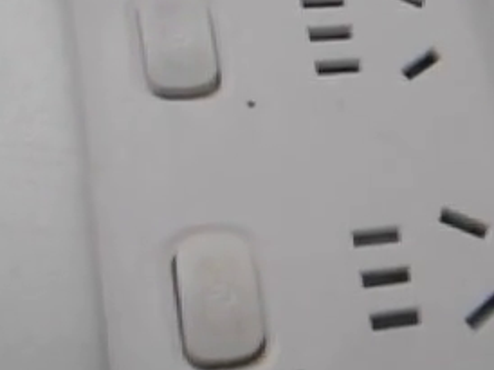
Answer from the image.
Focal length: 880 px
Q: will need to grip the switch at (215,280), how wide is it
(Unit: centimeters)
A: 1.1 cm
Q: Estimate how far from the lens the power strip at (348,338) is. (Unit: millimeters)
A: 120 mm
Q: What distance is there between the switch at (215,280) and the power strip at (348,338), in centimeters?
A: 2.0 cm
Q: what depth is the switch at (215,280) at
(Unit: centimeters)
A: 11.9 cm
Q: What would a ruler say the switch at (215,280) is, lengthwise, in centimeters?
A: 1.8 cm
